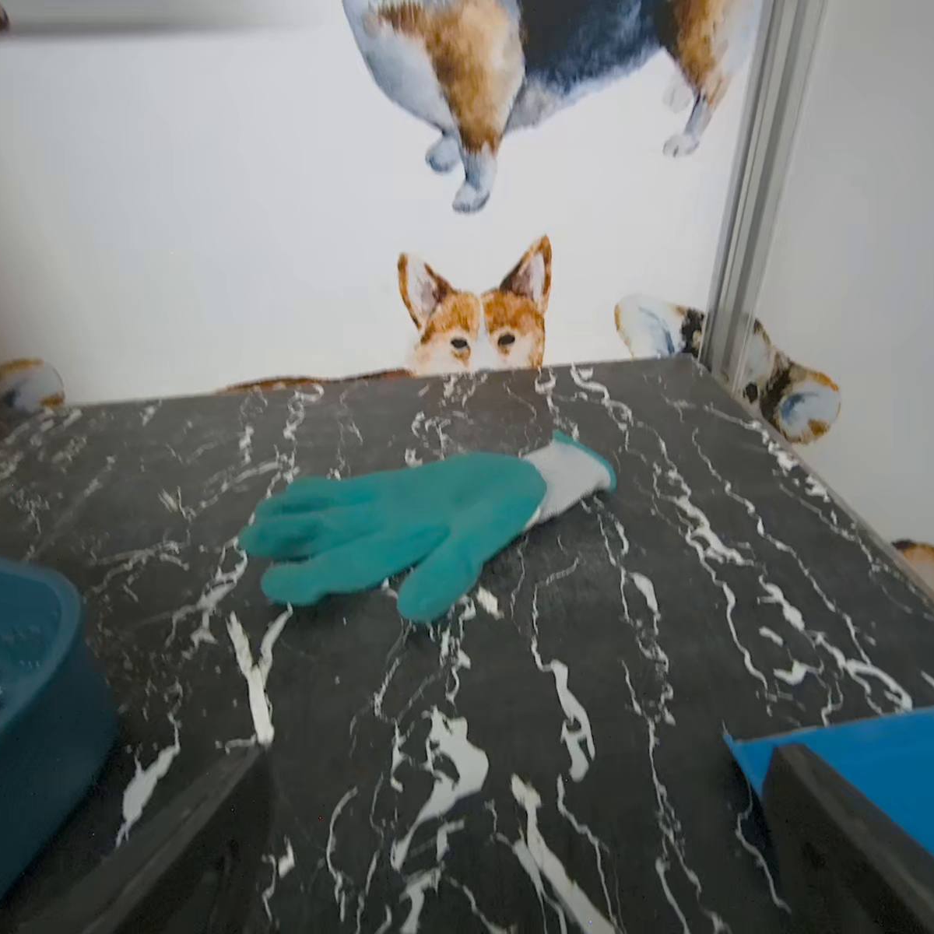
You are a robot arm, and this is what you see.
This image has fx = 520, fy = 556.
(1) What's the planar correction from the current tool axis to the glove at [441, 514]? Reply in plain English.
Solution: Aligning the claw with the glove at [441, 514] in the gripper's frame takes 5 cm to the left and 7 cm down.
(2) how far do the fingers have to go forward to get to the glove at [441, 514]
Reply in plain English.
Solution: The approach depth from the fingertips to the glove at [441, 514] is about 21 cm.
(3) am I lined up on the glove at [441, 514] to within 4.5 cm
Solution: No
